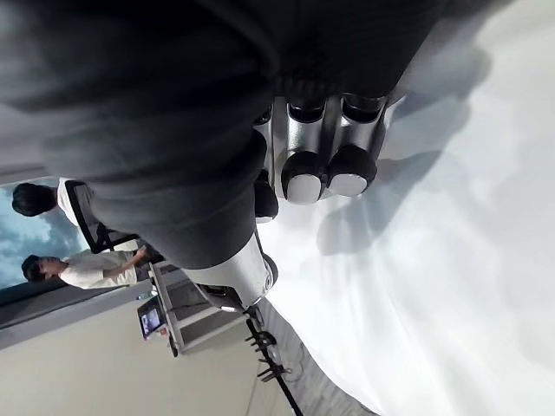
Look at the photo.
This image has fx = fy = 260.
Query: How far from the camera would you say the surface at <129, 109> is? (in meters) Format: JSON
Result: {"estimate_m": 0.038}
Query: Which is at a greater distance from the camera, the surface at <477, 343> or the surface at <481, 44>? Format: JSON
Result: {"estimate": "surface at <477, 343>"}
Query: Which one is deeper in the image, the surface at <407, 201> or the surface at <504, 263>? Format: JSON
Result: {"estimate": "surface at <407, 201>"}
Query: What's the distance between the surface at <129, 109> and the surface at <342, 148>? (in meters) Format: JSON
Result: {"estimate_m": 0.076}
